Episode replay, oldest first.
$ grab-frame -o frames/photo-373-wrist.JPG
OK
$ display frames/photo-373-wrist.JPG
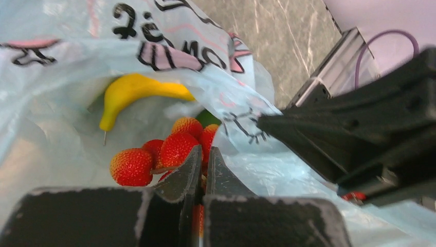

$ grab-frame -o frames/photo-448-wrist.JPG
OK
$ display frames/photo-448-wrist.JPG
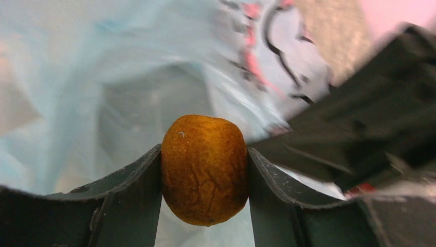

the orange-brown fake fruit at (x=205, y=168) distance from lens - 0.112 m
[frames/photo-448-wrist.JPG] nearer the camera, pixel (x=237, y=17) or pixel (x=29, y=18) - pixel (x=29, y=18)
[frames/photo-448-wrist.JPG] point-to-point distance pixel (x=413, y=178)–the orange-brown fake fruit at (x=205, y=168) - 0.125 m
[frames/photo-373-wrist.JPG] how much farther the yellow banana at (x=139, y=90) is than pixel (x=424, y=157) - 0.148 m
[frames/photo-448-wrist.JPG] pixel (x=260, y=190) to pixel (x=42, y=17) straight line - 0.225 m
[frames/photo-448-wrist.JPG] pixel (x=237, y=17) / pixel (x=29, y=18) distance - 0.219 m
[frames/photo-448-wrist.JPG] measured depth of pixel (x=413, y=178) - 0.132 m
